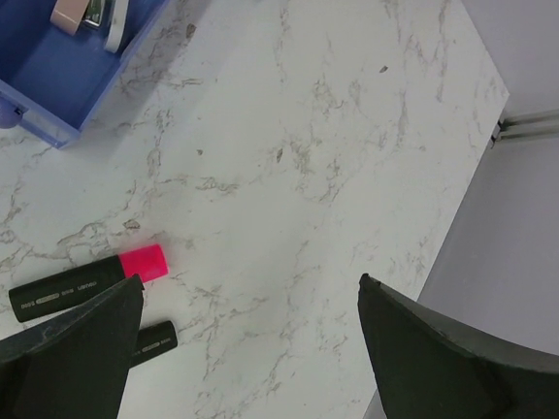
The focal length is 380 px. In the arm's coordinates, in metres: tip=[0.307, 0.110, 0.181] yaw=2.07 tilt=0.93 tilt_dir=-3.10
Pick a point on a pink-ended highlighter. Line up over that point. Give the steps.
Pink-ended highlighter: at (60, 291)
Where the gripper would land: (141, 250)
Gap right in the picture ≈ -0.056 m
Gap up in the picture ≈ -0.024 m
Picture right, in the arm's axes = (cos(yaw), sin(yaw)) = (cos(2.07), sin(2.07)) = (-0.479, 0.878)
Picture up, in the arm's axes = (-sin(yaw), cos(yaw)) = (-0.878, -0.479)
Move = gap right × picture right + gap up × picture up = -0.056 × (-0.479, 0.878) + (-0.024) × (-0.878, -0.479) = (0.048, -0.038) m
Target = tip + move = (0.307, 0.110) + (0.048, -0.038) = (0.355, 0.072) m
Distance to move = √(0.048² + (-0.038)²) = 0.061 m
Lined up to begin with (within 0.02 m)? 0.061 ≥ 0.02, so no
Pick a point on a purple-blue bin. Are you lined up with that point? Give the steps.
Purple-blue bin: at (39, 78)
Where the gripper would land: (141, 250)
Gap right in the picture ≈ -0.064 m
Gap up in the picture ≈ 0.119 m
Picture right, in the arm's axes = (cos(yaw), sin(yaw)) = (cos(2.07), sin(2.07)) = (-0.479, 0.878)
Picture up, in the arm's axes = (-sin(yaw), cos(yaw)) = (-0.878, -0.479)
Move = gap right × picture right + gap up × picture up = -0.064 × (-0.479, 0.878) + 0.119 × (-0.878, -0.479) = (-0.074, -0.113) m
Target = tip + move = (0.307, 0.110) + (-0.074, -0.113) = (0.233, -0.003) m
Distance to move = √((-0.074)² + (-0.113)²) = 0.135 m
Lined up (within 0.02 m)? 0.135 ≥ 0.02, so no
